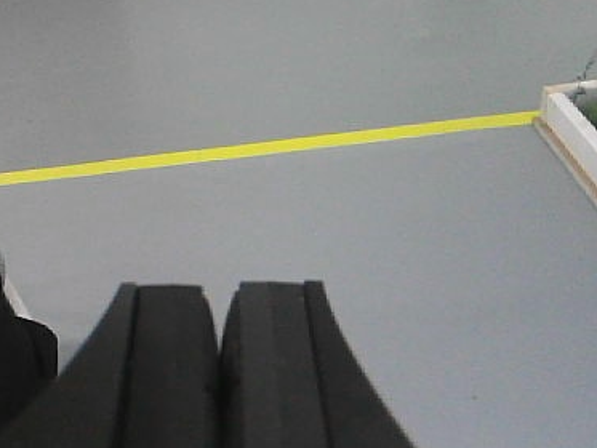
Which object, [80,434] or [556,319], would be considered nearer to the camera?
[80,434]

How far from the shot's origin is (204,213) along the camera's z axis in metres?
1.65

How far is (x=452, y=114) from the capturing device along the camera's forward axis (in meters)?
1.89

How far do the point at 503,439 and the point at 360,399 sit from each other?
1.14m

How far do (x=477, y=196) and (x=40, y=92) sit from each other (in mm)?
1233

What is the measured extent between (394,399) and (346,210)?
0.48 m

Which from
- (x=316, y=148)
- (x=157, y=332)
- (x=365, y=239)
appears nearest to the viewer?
(x=157, y=332)

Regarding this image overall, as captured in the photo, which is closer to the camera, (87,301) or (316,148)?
(87,301)

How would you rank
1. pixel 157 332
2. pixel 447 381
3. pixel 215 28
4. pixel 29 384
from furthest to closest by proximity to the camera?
pixel 215 28, pixel 447 381, pixel 29 384, pixel 157 332

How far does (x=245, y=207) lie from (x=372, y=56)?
2.405 feet

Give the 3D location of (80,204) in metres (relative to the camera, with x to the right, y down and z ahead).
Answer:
(-0.474, -0.042, 1.704)

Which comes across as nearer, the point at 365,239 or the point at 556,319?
the point at 556,319

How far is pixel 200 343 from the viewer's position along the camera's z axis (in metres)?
0.11

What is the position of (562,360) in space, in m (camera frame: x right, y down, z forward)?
(0.396, 0.203, 1.291)

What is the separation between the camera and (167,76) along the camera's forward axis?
217.2 centimetres

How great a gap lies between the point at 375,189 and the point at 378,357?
0.46 m

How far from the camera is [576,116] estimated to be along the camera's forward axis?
5.487ft

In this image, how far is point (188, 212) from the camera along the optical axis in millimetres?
1656

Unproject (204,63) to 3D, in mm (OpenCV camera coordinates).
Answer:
(-267, -457, 2220)

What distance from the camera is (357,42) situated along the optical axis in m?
2.25

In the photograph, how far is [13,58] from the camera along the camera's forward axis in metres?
2.35

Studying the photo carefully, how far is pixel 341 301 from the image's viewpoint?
1.41 meters

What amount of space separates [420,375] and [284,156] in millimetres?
677
